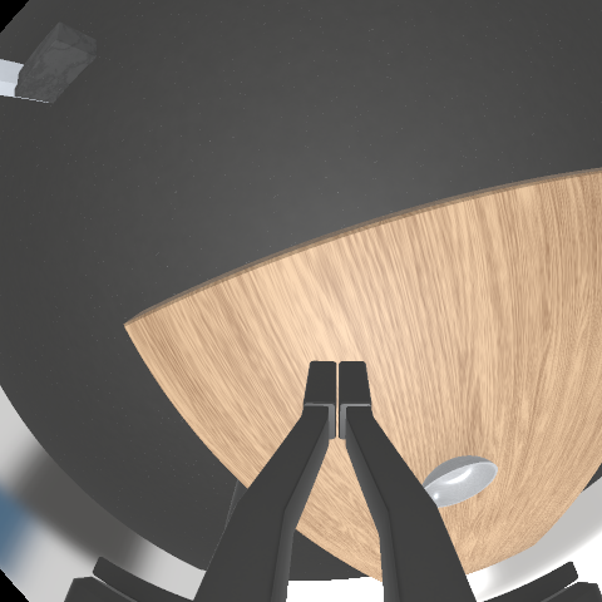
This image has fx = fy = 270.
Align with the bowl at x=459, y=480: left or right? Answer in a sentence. For alignment with the bowl at x=459, y=480, the direction of travel is right.
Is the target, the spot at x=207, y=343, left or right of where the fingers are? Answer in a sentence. Measured against the claw, the spot at x=207, y=343 lies left.
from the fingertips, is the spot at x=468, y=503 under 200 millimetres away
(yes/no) No
